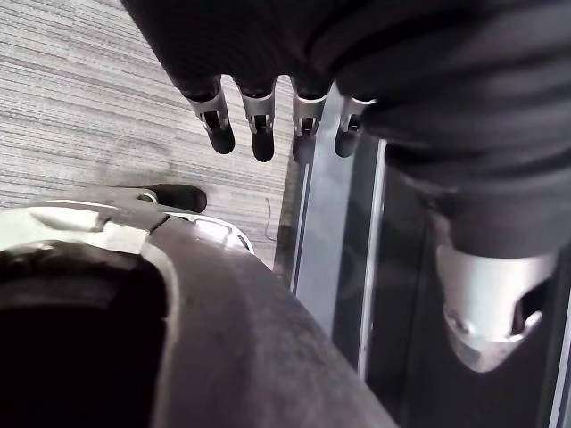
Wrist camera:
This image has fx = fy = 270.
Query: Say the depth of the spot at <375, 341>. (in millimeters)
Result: Its depth is about 634 mm.
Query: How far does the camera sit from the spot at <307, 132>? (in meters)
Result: 0.148 m.
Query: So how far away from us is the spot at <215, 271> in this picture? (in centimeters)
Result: I'd say 9.9 cm.
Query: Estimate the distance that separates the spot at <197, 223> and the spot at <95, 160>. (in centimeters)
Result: That's roughly 44.3 cm.
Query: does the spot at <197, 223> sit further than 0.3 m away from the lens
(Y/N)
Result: N
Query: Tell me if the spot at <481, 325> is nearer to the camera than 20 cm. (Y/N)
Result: Y
